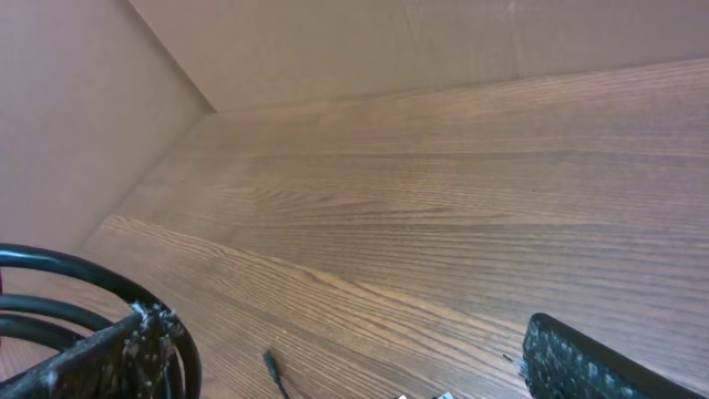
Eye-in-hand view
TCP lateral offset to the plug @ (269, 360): 93 millimetres to the left
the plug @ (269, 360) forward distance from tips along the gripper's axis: 218 millimetres
